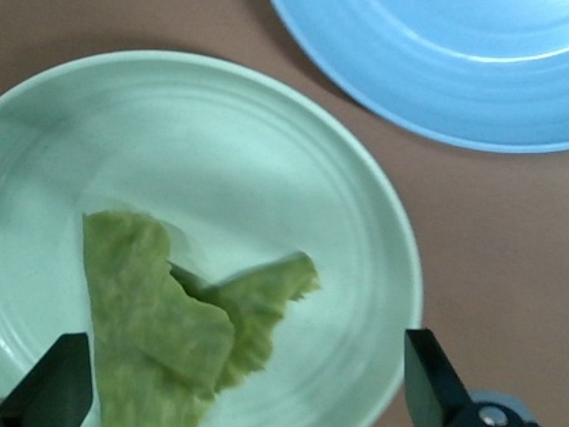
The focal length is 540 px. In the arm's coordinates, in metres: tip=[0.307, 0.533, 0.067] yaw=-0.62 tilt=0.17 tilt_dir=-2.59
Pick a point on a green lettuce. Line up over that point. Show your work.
Green lettuce: at (164, 328)
Spot straight below the gripper: (265, 254)
Error right in the image ≈ -0.039 m
Error up in the image ≈ -0.024 m
Image right, in the arm's axes = (cos(yaw), sin(yaw)) = (cos(-0.62), sin(-0.62)) = (0.814, -0.581)
Image up, in the arm's axes = (-sin(yaw), cos(yaw)) = (0.581, 0.814)
Move = error right × image right + error up × image up = -0.039 × (0.814, -0.581) + (-0.024) × (0.581, 0.814) = (-0.046, 0.003) m
New position = tip + move = (0.307, 0.533) + (-0.046, 0.003) = (0.261, 0.536) m
Distance to move = √((-0.046)² + 0.003²) = 0.046 m
Lined up before the move (within 0.02 m)? 0.046 ≥ 0.02, so no
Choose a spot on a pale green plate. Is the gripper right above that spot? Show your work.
Pale green plate: at (6, 183)
Spot straight below the gripper: (265, 254)
Error right in the image ≈ -0.105 m
Error up in the image ≈ 0.030 m
Image right, in the arm's axes = (cos(yaw), sin(yaw)) = (cos(-0.62), sin(-0.62)) = (0.814, -0.581)
Image up, in the arm's axes = (-sin(yaw), cos(yaw)) = (0.581, 0.814)
Move = error right × image right + error up × image up = -0.105 × (0.814, -0.581) + 0.030 × (0.581, 0.814) = (-0.068, 0.085) m
New position = tip + move = (0.307, 0.533) + (-0.068, 0.085) = (0.239, 0.618) m
Distance to move = √((-0.068)² + 0.085²) = 0.109 m
Lined up (within 0.02 m)? 0.109 ≥ 0.02, so no
